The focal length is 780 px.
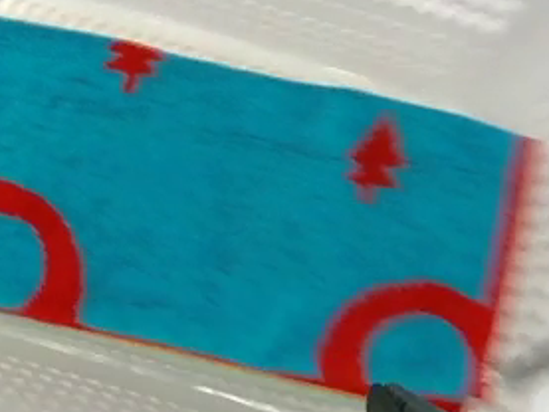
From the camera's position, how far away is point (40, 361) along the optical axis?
1.238 feet

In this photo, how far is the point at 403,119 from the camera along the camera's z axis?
1.217 ft

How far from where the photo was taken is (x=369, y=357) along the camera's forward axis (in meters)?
0.346

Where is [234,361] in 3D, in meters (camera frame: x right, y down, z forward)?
(-0.018, 0.070, 0.348)

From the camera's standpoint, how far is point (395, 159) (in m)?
0.367

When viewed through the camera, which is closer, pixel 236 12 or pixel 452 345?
pixel 452 345

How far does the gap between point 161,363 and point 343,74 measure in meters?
0.189

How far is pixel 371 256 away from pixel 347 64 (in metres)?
0.134

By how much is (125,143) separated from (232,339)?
0.335ft

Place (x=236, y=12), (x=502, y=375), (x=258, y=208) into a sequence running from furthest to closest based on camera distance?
(x=236, y=12), (x=258, y=208), (x=502, y=375)

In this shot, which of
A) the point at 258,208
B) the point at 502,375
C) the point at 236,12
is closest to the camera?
the point at 502,375

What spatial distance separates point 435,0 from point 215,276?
17.0 centimetres

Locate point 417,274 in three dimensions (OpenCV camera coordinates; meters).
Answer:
(0.063, 0.031, 0.355)

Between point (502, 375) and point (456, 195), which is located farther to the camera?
point (456, 195)

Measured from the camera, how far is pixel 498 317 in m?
0.347

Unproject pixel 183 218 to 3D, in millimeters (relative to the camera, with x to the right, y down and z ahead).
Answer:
(-42, 6, 355)

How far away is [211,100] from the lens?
1.206 ft

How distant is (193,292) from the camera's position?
349 mm

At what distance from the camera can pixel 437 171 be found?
0.366m

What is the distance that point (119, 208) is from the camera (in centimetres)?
35.3

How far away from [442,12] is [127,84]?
0.157 metres

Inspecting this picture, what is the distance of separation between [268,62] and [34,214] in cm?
16.9

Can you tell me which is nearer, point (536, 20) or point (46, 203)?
point (46, 203)
